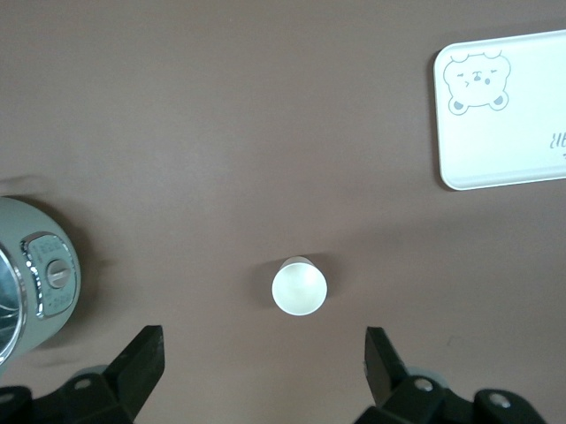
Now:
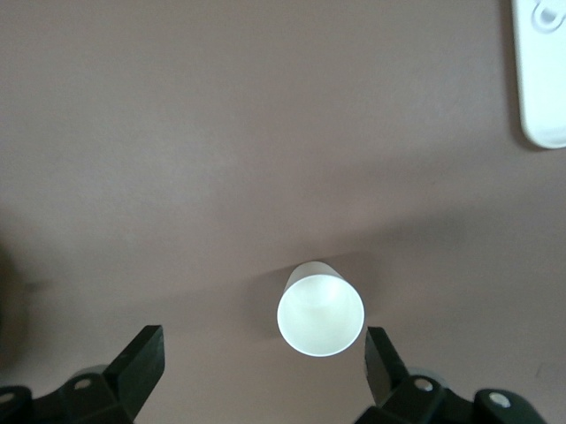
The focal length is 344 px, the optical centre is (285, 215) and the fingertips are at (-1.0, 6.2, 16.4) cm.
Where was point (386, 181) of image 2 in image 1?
[350, 203]
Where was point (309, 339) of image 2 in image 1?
[292, 306]
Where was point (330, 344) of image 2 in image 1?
[305, 309]
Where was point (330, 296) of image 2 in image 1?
[307, 281]
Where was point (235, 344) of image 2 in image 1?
[242, 311]
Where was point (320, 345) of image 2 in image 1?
[298, 310]
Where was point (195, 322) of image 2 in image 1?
[213, 295]
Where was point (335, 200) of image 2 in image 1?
[315, 215]
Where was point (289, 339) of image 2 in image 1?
[280, 305]
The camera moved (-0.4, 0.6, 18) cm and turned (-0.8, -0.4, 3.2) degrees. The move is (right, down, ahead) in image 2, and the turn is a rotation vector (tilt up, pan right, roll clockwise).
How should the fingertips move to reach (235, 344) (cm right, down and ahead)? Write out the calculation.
In image 1: (242, 311)
Lens distortion: small
Without the rotation = (242, 311) rotated by (0.8, 0.4, -3.2) degrees = (250, 308)
Disparity in y = 308 - 344 = -36 px
Pixels from centre = 308 - 215 = 93 px
Depth = (focal length * move down - pixels from centre * move ahead) / disparity = (344 * 0.6 - 93 * 18) / (-36) = (206.4 - 1674) / (-36) = -1467.6 / (-36) = 40.8 cm
Right of the camera = (x - centre x) * depth / focal length = (235 - 285) * 40.8 / 344 = -5.9 cm
Down from the camera = (y - centre y) * depth / focal length = (344 - 215) * 40.8 / 344 = 15.3 cm
From the fingertips = (right, down, depth) - fingertips = (-5.9, 15.3, 40.8) - (-1.0, 6.2, 16.4) = (-4.9, 9.1, 24.4) cm
Between the fingers? no
